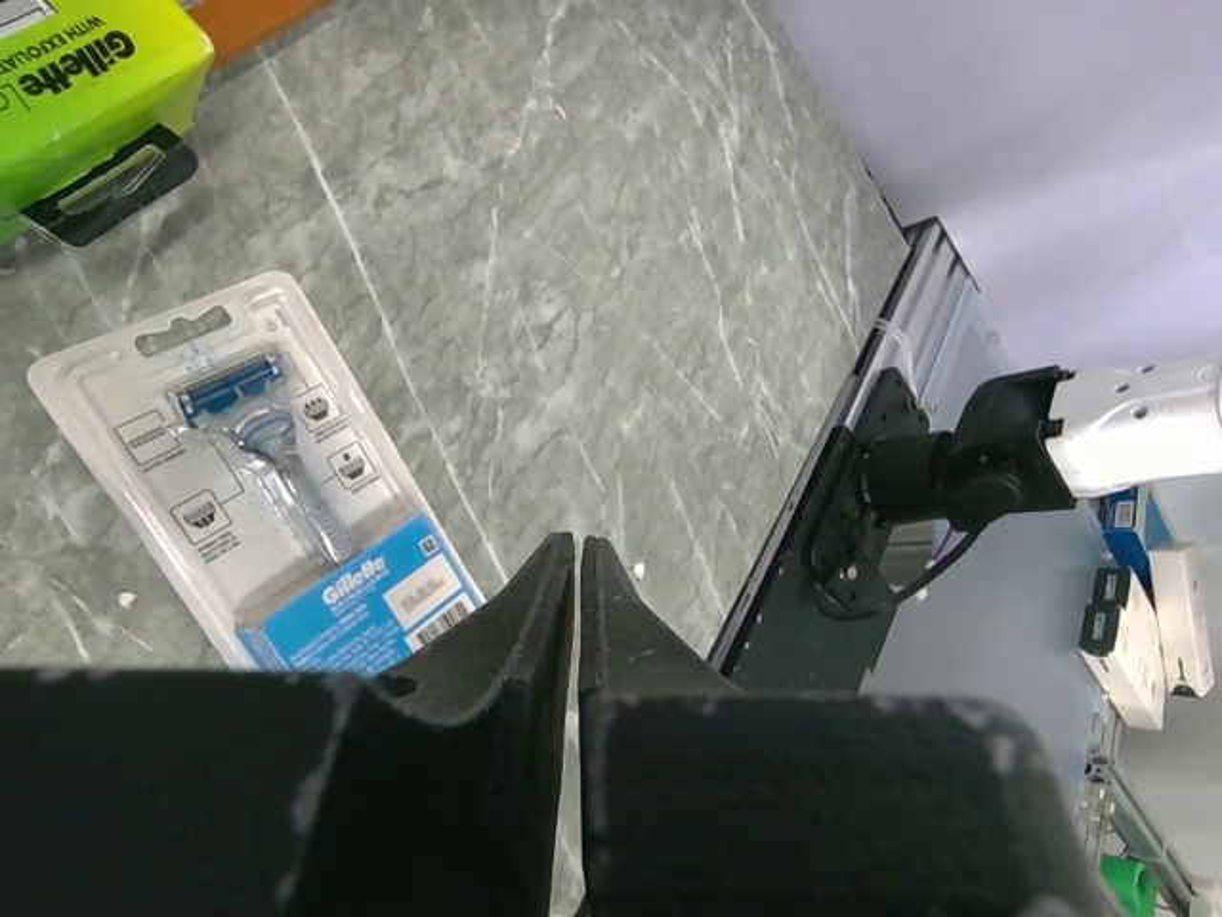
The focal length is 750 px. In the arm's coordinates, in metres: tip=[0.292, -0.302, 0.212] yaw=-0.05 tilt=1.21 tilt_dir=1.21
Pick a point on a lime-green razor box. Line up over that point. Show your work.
Lime-green razor box: at (100, 75)
Spot straight below the gripper: (308, 584)
Error right in the image ≈ -0.091 m
Error up in the image ≈ 0.138 m
Image right, in the arm's axes = (cos(yaw), sin(yaw)) = (cos(-0.05), sin(-0.05)) = (0.999, -0.050)
Image up, in the arm's axes = (-sin(yaw), cos(yaw)) = (0.050, 0.999)
Move = error right × image right + error up × image up = -0.091 × (0.999, -0.050) + 0.138 × (0.050, 0.999) = (-0.084, 0.142) m
Goal = tip + move = (0.292, -0.302) + (-0.084, 0.142) = (0.208, -0.160) m
Distance to move = √((-0.084)² + 0.142²) = 0.165 m
Already lined up (within 0.02 m)? 0.165 ≥ 0.02, so no
